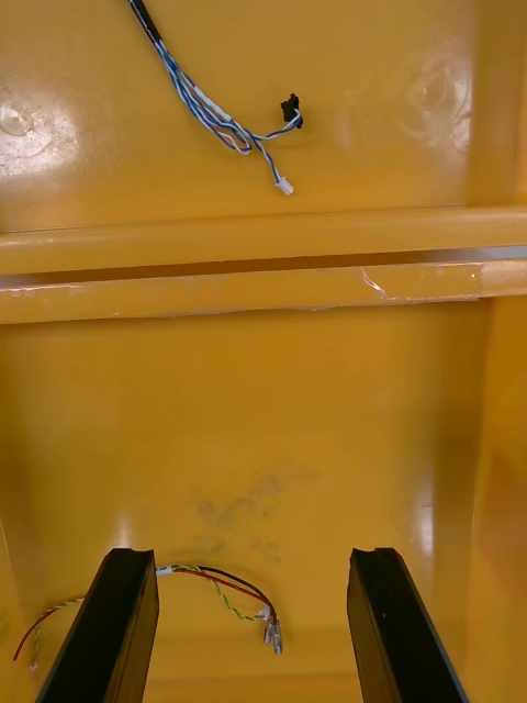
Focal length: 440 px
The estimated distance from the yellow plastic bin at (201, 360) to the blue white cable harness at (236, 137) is twelve centimetres.
